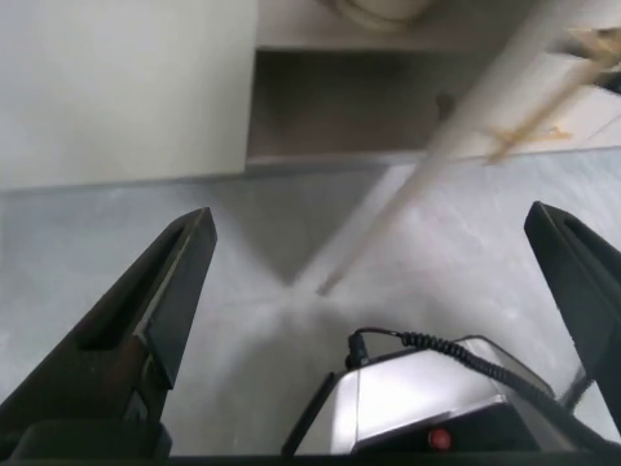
pixel (238, 378) distance from viewpoint = 74.2 centimeters
camera range to pixel (343, 188) = 92.7 centimeters
straight-line distance pixel (588, 171) to pixel (343, 188) = 75.7 centimeters
distance from camera to pixel (588, 171) = 114.7 centimeters
